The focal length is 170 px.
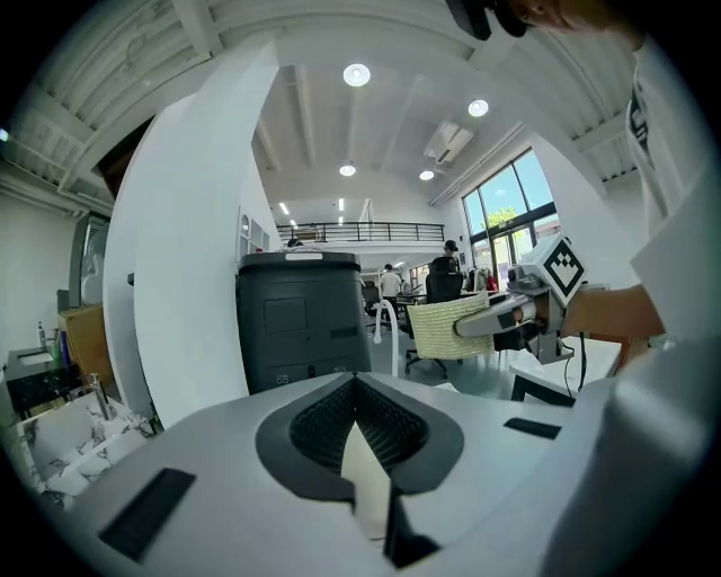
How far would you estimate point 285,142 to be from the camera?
13.033 ft

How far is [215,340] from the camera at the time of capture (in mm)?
364

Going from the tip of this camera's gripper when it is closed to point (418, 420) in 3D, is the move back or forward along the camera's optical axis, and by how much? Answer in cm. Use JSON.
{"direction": "back", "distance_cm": 5.8}

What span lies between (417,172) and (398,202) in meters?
1.37

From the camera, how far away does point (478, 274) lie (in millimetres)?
4614

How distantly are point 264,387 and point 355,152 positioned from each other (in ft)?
20.84

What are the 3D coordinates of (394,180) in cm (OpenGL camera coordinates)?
(144.1, 404.0, -567.6)

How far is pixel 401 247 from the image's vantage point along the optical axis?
6129mm

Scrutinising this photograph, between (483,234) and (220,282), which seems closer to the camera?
(220,282)

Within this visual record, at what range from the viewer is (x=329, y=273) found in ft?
2.08

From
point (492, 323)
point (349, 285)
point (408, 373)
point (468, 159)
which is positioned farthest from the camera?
point (468, 159)

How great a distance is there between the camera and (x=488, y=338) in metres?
0.19

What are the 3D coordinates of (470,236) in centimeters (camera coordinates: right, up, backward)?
(415.6, 190.2, -537.4)

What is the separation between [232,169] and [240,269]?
354 millimetres

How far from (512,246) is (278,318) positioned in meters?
5.83

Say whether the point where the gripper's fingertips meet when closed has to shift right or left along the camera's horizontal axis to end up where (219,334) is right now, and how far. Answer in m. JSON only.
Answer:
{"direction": "left", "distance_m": 0.385}

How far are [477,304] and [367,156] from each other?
642.6cm

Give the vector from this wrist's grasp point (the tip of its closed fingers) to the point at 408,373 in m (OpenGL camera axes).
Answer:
(0.507, -0.799, -1.432)

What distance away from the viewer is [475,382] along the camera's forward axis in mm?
1204

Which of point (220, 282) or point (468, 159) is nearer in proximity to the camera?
point (220, 282)

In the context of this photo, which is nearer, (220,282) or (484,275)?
(220,282)

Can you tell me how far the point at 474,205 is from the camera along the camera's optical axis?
488.9 cm

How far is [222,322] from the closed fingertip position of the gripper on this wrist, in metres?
0.49

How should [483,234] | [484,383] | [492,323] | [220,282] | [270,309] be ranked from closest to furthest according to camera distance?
1. [492,323]
2. [220,282]
3. [270,309]
4. [484,383]
5. [483,234]

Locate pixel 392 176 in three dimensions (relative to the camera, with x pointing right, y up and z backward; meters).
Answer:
(1.355, 4.206, -5.626)

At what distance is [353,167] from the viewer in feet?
15.54

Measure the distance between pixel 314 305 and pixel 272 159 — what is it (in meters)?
6.20
